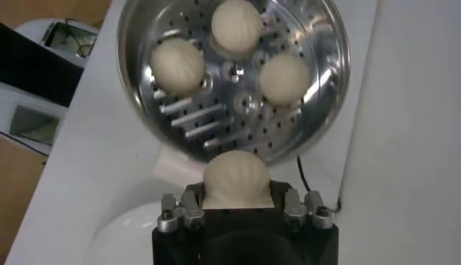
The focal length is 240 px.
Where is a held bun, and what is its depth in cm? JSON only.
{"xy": [237, 178], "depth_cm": 23.1}
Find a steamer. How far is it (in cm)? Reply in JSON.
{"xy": [141, 108], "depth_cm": 27.6}
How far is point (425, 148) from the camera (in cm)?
56.2
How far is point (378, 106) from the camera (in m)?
0.56
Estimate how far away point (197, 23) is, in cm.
36.9
